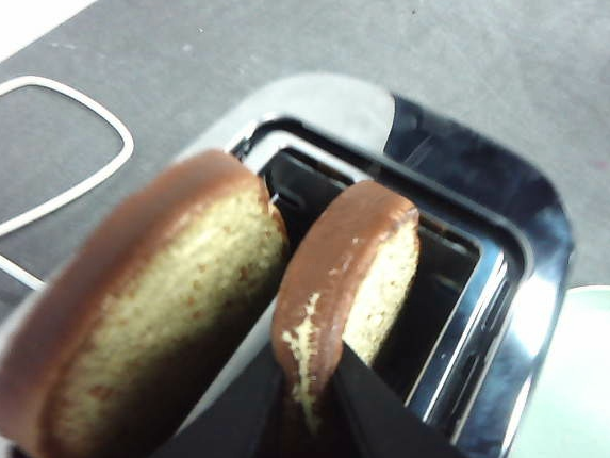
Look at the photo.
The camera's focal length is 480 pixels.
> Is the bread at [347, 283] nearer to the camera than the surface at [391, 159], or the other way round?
The bread at [347, 283] is closest.
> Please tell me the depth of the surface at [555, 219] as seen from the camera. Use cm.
About 18.6 cm from the camera.
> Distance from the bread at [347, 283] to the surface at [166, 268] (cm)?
They're about 5.2 cm apart.
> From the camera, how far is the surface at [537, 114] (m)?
Roughly 0.481 m from the viewpoint.
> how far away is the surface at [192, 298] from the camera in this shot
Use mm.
I'd estimate 151 mm.
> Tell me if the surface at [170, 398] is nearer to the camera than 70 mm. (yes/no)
No.
